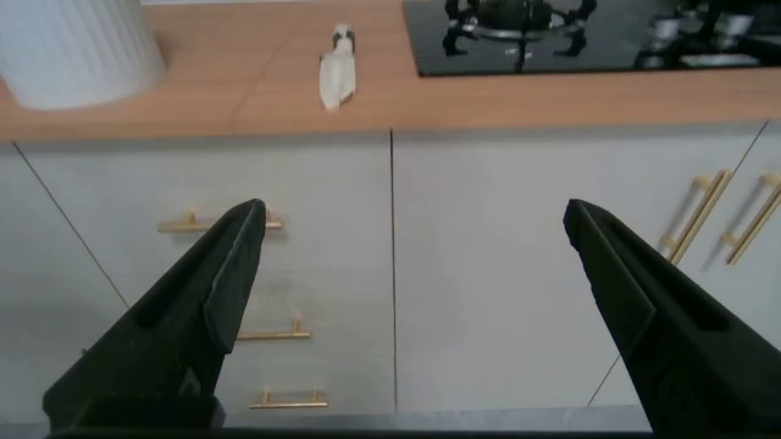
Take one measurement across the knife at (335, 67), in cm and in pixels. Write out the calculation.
Actual size ≈ 4.0 cm
Edge pixels: (320, 67), (355, 67)
Apparent size = 355 - 320 = 35 px
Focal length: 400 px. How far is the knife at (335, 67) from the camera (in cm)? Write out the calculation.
Depth = focal length · actual size / apparent size = 400 · 4.0 / 35 = 45.7 cm
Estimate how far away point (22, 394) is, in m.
0.830
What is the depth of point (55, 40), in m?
0.355
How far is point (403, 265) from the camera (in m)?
0.523
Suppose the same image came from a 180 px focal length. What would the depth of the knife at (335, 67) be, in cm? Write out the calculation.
Depth = focal length · actual size / apparent size = 180 · 4.0 / 35 = 20.6 cm
